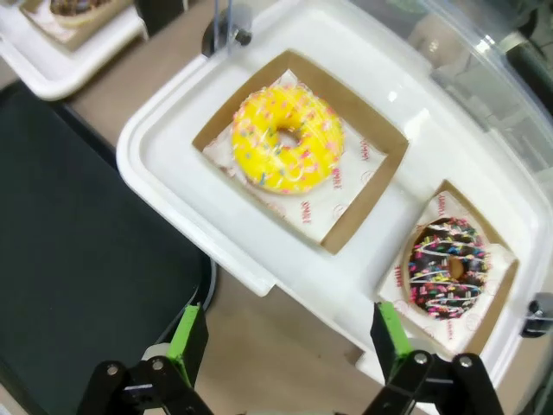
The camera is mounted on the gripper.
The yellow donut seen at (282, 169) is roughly 9.0 cm across.
